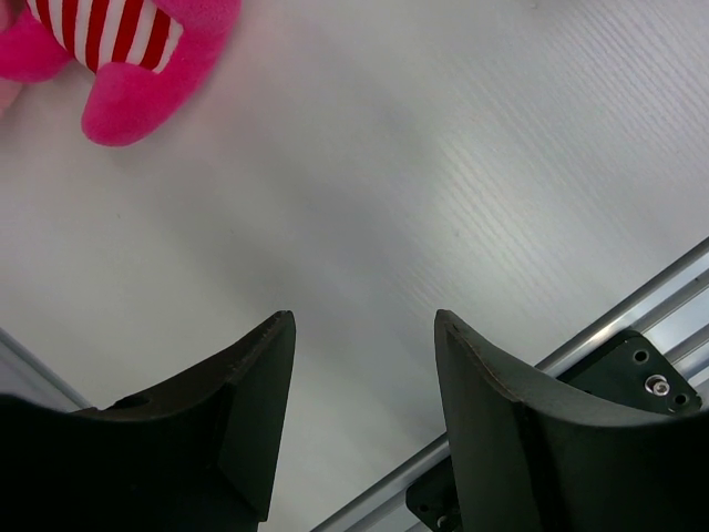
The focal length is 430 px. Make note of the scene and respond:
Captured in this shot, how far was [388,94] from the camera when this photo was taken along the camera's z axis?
24.6 cm

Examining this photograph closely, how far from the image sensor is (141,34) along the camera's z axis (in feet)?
0.660

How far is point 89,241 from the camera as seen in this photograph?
0.290 meters

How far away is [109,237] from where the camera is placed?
287 millimetres

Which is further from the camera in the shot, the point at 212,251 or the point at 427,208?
the point at 212,251

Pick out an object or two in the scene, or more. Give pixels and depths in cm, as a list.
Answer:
- aluminium rail (634, 307): 26.5 cm

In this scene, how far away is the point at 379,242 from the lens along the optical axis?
0.885 feet

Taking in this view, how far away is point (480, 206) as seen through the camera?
0.844ft

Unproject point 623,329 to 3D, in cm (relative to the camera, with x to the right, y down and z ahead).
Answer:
(16.5, 3.9, 26.9)

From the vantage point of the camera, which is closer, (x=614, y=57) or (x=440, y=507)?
(x=614, y=57)

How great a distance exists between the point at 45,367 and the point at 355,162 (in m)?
0.279

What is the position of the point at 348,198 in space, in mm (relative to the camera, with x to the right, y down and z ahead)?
(-7, -41, 264)

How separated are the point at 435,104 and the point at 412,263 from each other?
94 mm

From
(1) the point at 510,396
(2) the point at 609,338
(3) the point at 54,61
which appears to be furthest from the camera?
(2) the point at 609,338

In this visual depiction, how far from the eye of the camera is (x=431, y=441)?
305 millimetres

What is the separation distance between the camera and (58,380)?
0.325 m

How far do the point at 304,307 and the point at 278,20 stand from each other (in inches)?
6.76

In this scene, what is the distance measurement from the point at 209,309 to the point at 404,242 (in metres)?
0.140
